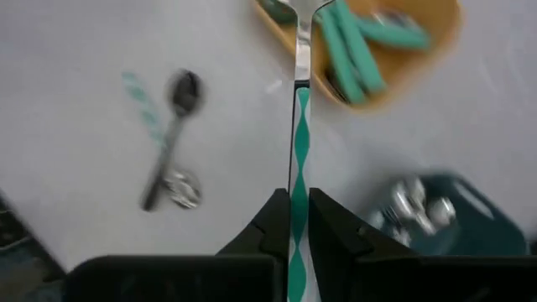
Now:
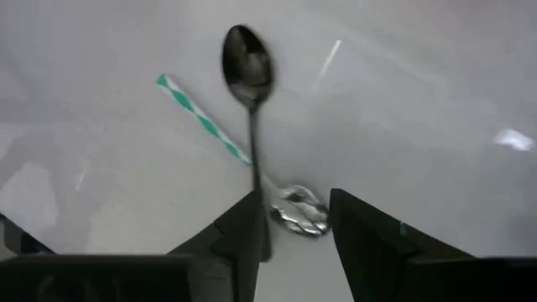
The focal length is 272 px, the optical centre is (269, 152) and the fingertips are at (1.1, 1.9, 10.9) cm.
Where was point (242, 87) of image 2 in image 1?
[180, 105]
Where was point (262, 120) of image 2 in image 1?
[184, 127]
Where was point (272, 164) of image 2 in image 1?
[179, 155]
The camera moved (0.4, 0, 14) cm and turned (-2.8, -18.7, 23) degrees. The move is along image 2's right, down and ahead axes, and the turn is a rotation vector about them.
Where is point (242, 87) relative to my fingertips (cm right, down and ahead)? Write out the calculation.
Match in image 1: (180, 105)
Lens distortion: small
Corrected for the turn = (180, 105) rotated by (2.8, 18.7, -23) degrees = (256, 114)
Parallax in y = 114 − 87 = 27 px
Pixels from centre = 114 − 152 = -38 px
Depth = (focal length × move down − pixels from centre × move ahead) / parallax = (272 × 0 − (-38) × 14) / 27 = (0 − (-532)) / 27 = 532 / 27 = 19.7 cm
Right of the camera = (x − centre x) × depth / focal length = (242 − 269) × 19.7 / 272 = -2.0 cm
Down from the camera = (y − centre y) × depth / focal length = (87 − 152) × 19.7 / 272 = -4.7 cm
From the fingertips = (right, down, depth) − fingertips = (-2.0, -4.7, 19.7) − (1.1, 1.9, 10.9) = (-3.1, -6.6, 8.8) cm
If I closed now, would that point be between the fingertips? no
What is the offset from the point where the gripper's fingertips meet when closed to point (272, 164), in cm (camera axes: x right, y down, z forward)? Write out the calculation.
Match in image 1: (179, 155)
Lens distortion: small
Corrected for the turn = (179, 155) rotated by (2.8, 18.7, -23) degrees = (274, 158)
Parallax in y = 158 − 164 = -6 px, too small to triangulate
Estimated depth ≈ 21.0 cm
Right of the camera = (x − centre x) × depth / focal length = (272 − 269) × 21.0 / 272 = 0.2 cm
Down from the camera = (y − centre y) × depth / focal length = (164 − 152) × 21.0 / 272 = 0.9 cm
From the fingertips = (right, down, depth) − fingertips = (0.2, 0.9, 21.0) − (1.1, 1.9, 10.9) = (-0.9, -1.0, 10.1) cm
If I closed now, would that point be between the fingertips? no
